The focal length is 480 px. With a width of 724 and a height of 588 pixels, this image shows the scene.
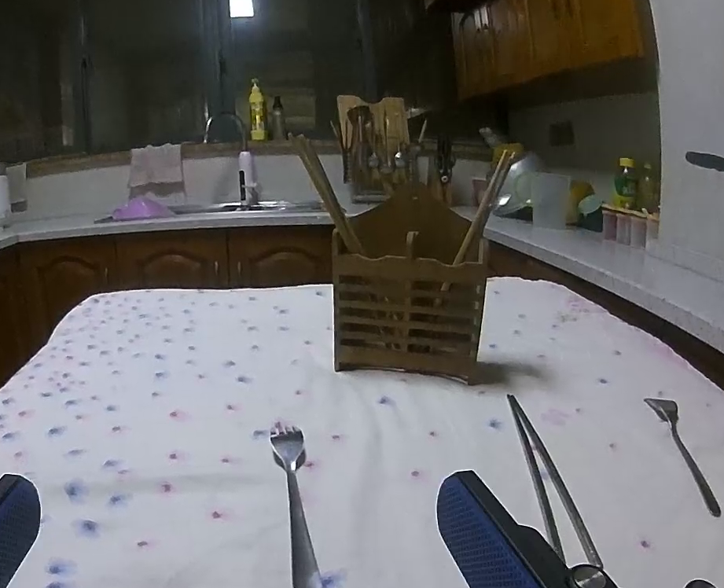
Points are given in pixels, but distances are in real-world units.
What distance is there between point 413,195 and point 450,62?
1.898 metres

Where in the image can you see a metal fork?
(297, 513)

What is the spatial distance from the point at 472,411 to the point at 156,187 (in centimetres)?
177.3

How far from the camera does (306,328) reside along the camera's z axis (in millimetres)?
584

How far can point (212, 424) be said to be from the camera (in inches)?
13.93

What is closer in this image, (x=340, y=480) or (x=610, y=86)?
(x=340, y=480)

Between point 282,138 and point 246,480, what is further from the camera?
point 282,138

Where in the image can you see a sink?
(233, 206)

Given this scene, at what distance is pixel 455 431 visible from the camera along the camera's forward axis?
0.371 meters

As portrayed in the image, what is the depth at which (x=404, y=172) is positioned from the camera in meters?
1.830

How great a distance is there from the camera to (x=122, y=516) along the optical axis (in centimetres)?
24.0

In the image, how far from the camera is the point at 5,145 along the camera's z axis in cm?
177.5

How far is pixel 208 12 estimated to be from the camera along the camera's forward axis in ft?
6.114

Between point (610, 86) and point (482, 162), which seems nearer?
point (610, 86)

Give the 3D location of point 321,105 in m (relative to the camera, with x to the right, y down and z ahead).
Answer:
(-0.144, -0.825, 2.022)

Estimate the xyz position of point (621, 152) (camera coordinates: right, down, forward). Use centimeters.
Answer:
(89.0, -47.2, 140.4)

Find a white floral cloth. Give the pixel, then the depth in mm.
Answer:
(179, 387), 413 mm

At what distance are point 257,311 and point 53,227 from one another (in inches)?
46.84

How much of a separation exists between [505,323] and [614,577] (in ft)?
1.459

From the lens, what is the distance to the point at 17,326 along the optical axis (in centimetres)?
127.5

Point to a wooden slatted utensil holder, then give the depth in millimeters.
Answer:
(406,308), 455 millimeters
